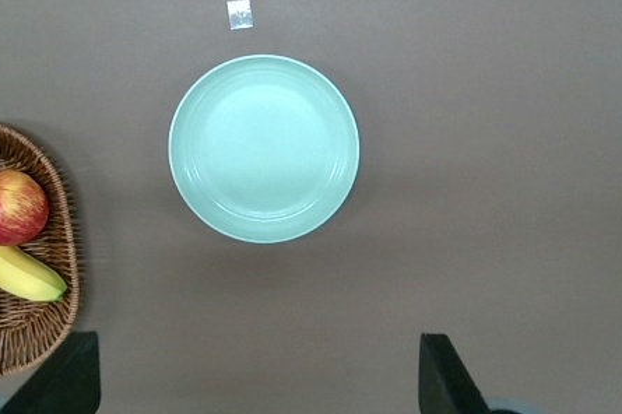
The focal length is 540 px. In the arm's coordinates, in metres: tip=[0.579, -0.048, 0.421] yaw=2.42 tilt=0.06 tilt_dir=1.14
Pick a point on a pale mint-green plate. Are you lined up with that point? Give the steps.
Pale mint-green plate: pixel (264, 137)
Where the gripper would land: (278, 140)
Error right in the picture ≈ -0.015 m
Error up in the picture ≈ 0.004 m
Picture right, in the arm's axes = (cos(yaw), sin(yaw)) = (cos(2.42), sin(2.42)) = (-0.751, 0.661)
Picture up, in the arm's axes = (-sin(yaw), cos(yaw)) = (-0.661, -0.751)
Move = error right · picture right + error up · picture up = -0.015 · (-0.751, 0.661) + 0.004 · (-0.661, -0.751) = (0.009, -0.013) m
Goal = tip + move = (0.579, -0.048) + (0.009, -0.013) = (0.588, -0.061) m
Length of the move = √(0.009² + (-0.013)²) = 0.016 m
Lined up (within 0.02 m)? 0.016 < 0.02, so yes
